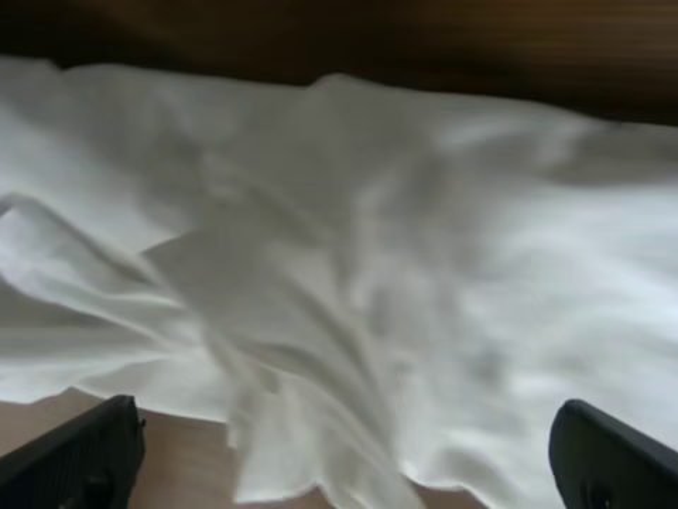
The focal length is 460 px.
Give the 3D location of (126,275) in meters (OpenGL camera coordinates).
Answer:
(-0.082, -0.008, -0.178)

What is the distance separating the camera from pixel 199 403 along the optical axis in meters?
0.21

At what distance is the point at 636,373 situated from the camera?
0.15 m

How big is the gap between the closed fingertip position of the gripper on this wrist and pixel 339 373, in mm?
78

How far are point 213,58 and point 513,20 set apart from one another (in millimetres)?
101

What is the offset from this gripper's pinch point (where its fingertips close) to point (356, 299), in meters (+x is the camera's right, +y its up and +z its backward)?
(0.005, 0.019, -0.068)

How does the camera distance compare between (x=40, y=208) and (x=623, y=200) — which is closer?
(x=623, y=200)

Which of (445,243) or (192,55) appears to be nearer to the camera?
(445,243)

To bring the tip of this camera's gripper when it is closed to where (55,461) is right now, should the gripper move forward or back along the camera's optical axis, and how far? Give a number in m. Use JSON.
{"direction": "back", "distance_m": 0.026}

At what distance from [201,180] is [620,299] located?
147mm

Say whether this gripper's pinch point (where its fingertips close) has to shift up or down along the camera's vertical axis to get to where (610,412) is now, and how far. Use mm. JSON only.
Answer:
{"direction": "down", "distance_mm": 21}

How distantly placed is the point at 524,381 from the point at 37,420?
0.29m

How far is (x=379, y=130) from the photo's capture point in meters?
0.15

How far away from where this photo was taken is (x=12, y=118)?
6.32 inches

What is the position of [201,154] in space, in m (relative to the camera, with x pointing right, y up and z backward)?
(-0.050, 0.036, -0.168)

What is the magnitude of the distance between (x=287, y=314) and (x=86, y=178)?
0.284 ft

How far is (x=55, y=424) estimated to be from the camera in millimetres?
281

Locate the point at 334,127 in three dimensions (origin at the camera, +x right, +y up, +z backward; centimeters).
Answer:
(-0.2, 4.2, -15.3)

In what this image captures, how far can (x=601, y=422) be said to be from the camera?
0.08 metres

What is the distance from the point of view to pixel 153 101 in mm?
168

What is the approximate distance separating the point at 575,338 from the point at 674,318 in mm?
29

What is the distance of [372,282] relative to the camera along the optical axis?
158mm

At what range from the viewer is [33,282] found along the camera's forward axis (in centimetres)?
19.5

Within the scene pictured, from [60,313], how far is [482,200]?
180mm
